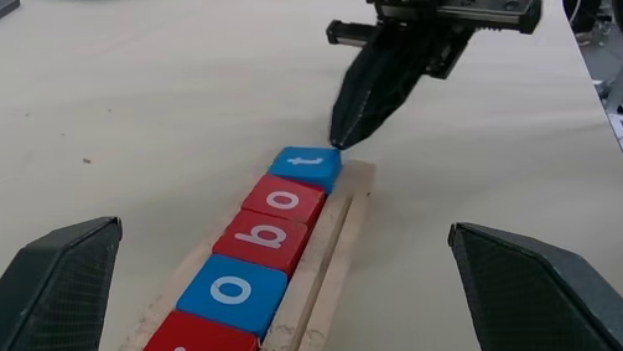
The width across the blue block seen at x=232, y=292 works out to 3 centimetres.
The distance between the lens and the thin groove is 17 centimetres.
